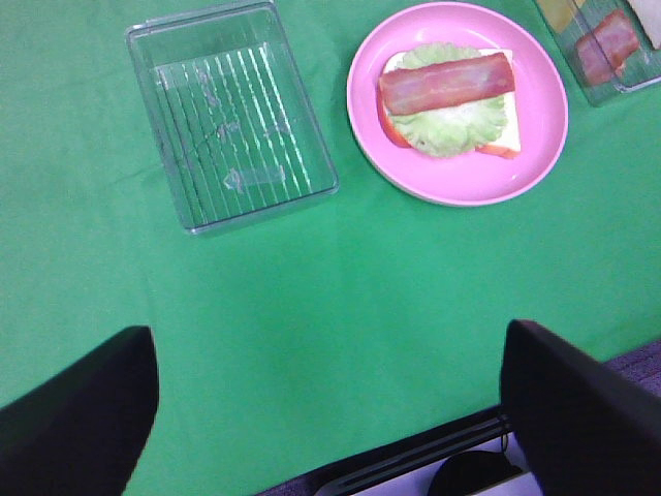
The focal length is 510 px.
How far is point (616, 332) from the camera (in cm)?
47.0
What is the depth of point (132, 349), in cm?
10.5
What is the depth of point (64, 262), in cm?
43.1
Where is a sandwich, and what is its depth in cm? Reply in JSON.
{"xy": [446, 102], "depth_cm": 47.4}
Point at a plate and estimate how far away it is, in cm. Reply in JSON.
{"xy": [473, 178], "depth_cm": 48.5}
